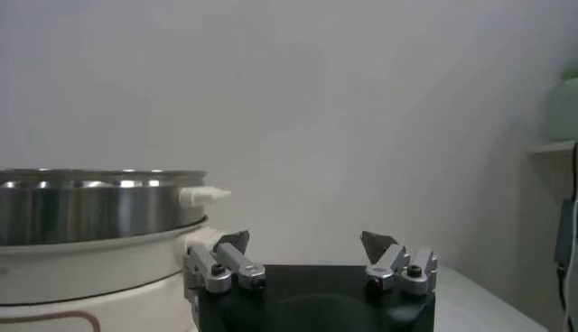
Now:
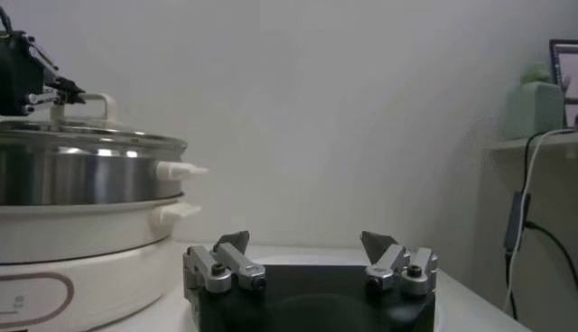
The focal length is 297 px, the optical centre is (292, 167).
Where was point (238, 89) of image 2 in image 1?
[258, 105]
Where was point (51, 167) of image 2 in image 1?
[75, 202]
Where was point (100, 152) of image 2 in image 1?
[123, 184]
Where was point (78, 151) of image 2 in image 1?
[100, 184]
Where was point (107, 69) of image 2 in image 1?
[130, 93]
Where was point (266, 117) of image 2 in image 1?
[288, 132]
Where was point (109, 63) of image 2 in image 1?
[132, 87]
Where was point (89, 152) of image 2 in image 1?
[112, 185]
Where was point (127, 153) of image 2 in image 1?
[149, 183]
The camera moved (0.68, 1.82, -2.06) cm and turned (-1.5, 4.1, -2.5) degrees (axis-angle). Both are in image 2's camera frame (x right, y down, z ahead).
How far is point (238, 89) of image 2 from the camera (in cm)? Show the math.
Same point in image 1: (258, 105)
Lens distortion: small
With the camera's turn undone = (258, 105) rotated by (1.5, -4.1, 2.5) degrees = (239, 94)
Parallax in y = 94 - 89 = 5 px, too small to triangulate
Estimated depth: about 74.0 cm
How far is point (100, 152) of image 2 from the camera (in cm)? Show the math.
Same point in image 1: (123, 184)
Lens distortion: small
With the camera's turn undone = (123, 184) rotated by (1.5, -4.1, 2.5) degrees = (93, 169)
Parallax in y = 169 - 152 = 17 px
Pixels from centre = 169 - 167 = 2 px
Depth = (focal length * move down - pixels from centre * move ahead) / parallax = (297 * 1.82 - 2 * (-2.06)) / 17 = (540.54 - (-4.12)) / 17 = 544.66 / 17 = 32.0 cm
